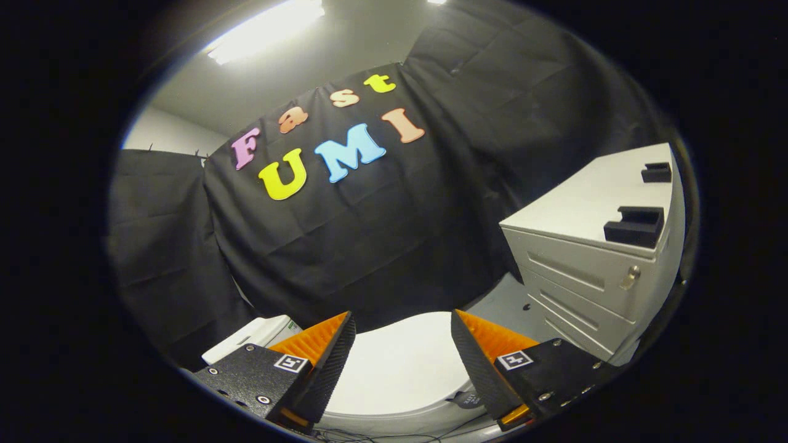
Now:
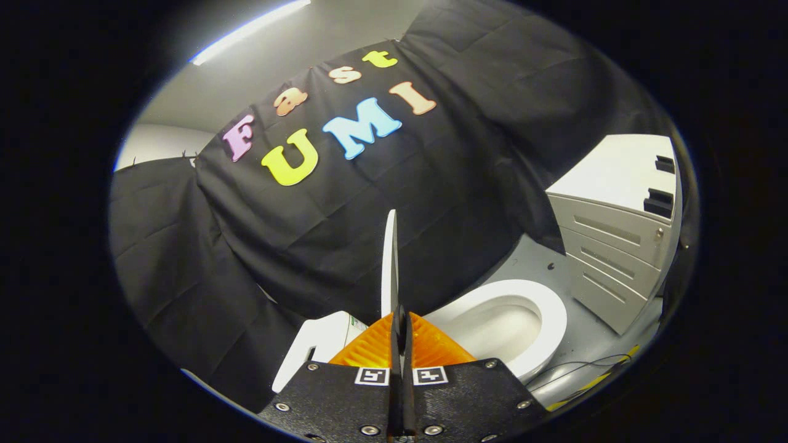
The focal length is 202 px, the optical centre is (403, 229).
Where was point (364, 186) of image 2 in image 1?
[343, 209]
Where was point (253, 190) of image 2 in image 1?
[247, 198]
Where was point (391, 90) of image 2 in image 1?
[384, 116]
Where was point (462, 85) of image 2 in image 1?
[451, 114]
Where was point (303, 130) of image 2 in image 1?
[298, 150]
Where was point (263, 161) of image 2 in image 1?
[260, 174]
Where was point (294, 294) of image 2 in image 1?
[265, 298]
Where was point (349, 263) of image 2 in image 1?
[320, 279]
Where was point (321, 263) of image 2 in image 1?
[293, 275]
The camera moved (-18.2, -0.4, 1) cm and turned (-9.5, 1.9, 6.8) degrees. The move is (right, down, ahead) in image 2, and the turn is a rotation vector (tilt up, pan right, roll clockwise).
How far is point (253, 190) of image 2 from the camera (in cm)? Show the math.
Same point in image 1: (247, 198)
Lens distortion: too large to triangulate
Estimated depth ~ 83.9 cm
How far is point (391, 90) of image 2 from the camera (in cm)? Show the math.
Same point in image 1: (384, 116)
Lens distortion: too large to triangulate
Estimated depth ~ 89.9 cm
